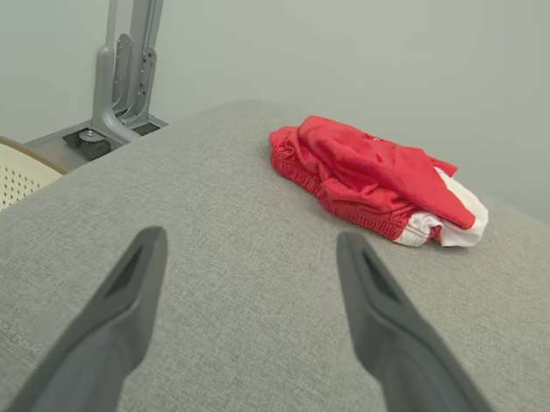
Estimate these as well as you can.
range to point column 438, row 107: 32.0 inches.
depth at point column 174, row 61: 37.6 inches.
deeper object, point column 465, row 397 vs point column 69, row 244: Point column 69, row 244.
